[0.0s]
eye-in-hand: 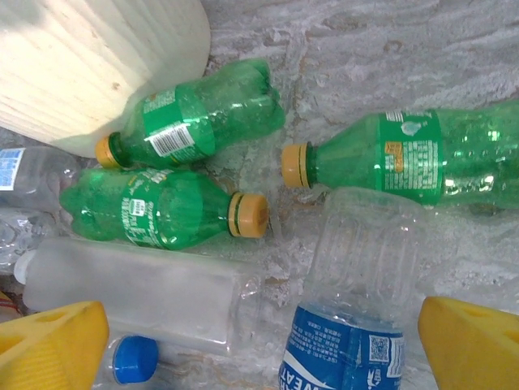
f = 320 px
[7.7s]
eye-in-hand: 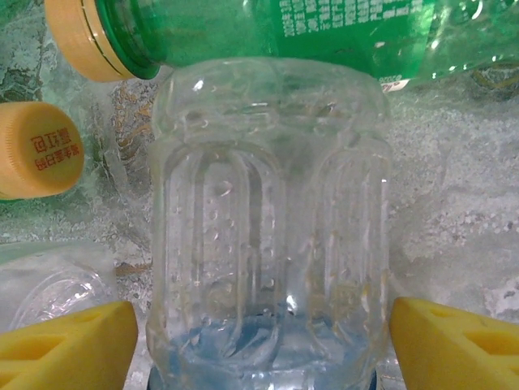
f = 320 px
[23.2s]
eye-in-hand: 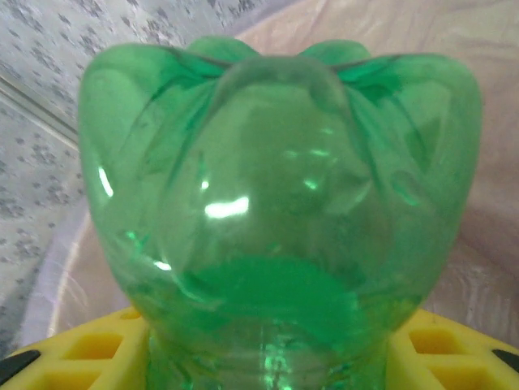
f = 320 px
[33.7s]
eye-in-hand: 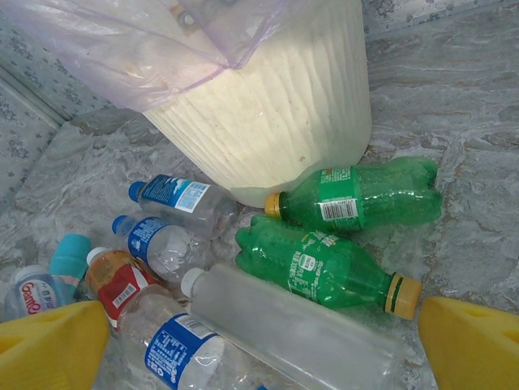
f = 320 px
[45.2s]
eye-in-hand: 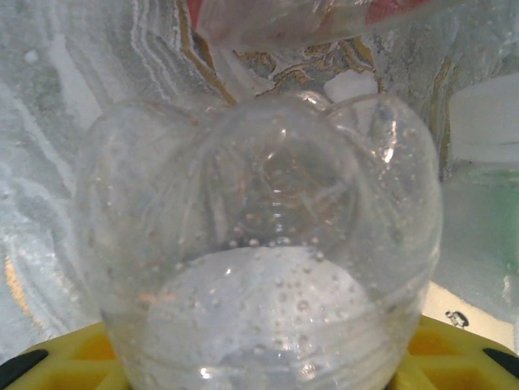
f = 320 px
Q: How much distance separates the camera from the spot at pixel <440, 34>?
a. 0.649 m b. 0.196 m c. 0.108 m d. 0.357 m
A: c
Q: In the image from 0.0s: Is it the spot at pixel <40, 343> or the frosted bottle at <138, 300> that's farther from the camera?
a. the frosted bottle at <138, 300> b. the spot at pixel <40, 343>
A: a
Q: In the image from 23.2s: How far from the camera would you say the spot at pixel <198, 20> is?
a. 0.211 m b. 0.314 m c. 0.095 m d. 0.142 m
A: b
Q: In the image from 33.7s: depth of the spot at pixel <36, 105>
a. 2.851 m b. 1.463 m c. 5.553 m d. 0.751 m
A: d
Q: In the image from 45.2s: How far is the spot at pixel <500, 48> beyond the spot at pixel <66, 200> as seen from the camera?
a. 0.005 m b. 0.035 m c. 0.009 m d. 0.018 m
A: b
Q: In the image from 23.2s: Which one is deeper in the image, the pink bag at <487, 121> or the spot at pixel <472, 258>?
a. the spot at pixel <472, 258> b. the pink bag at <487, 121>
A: a
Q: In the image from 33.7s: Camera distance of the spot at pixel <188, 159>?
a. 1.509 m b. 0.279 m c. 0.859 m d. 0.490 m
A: d
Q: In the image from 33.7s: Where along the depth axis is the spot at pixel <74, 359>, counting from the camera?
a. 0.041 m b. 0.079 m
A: b
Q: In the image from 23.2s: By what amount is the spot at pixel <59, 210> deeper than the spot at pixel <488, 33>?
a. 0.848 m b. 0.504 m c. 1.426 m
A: b
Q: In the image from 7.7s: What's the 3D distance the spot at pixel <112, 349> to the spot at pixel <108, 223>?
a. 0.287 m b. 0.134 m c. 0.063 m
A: c
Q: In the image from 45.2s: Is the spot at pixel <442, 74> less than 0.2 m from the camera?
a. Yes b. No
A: a
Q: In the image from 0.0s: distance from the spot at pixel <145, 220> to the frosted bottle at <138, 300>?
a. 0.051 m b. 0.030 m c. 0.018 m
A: a
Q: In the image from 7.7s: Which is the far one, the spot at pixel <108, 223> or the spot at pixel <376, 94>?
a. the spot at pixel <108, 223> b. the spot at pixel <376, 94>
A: a
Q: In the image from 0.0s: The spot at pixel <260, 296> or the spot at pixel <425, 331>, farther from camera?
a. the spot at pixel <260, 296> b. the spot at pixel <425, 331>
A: a
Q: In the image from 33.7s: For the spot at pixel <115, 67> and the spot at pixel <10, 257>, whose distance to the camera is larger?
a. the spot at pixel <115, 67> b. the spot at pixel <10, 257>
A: b
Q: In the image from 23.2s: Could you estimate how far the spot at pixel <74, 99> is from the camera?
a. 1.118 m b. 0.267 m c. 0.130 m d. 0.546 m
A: d
